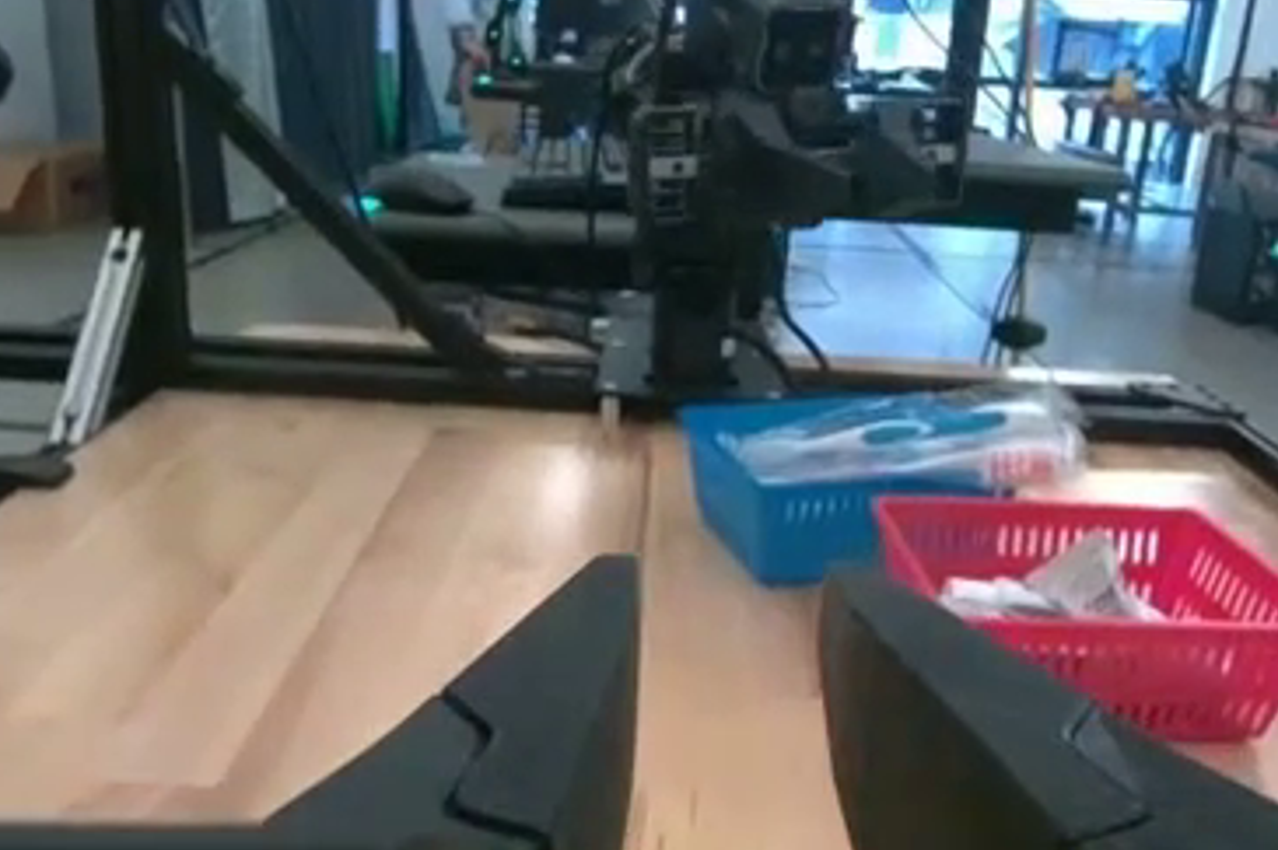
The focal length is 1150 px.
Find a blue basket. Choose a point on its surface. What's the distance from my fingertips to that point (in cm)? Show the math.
Where the fingertips would meet: pixel (755, 599), depth ≈ 10.9 cm
Blue basket: pixel (789, 526), depth ≈ 53.0 cm
Ahead = object depth - fingertip depth = 53.0 - 10.9 = 42.1 cm
Right of the fingertips ≈ 5.6 cm
Down from the fingertips ≈ 3.8 cm
Distance = √(ahead² + right² + down²) = √(42.1² + 5.6² + 3.8²) = 42.6 cm
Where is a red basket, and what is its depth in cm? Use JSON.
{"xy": [1195, 676], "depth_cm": 41.7}
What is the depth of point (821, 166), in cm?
54.2
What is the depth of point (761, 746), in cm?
42.2
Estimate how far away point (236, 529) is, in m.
0.570
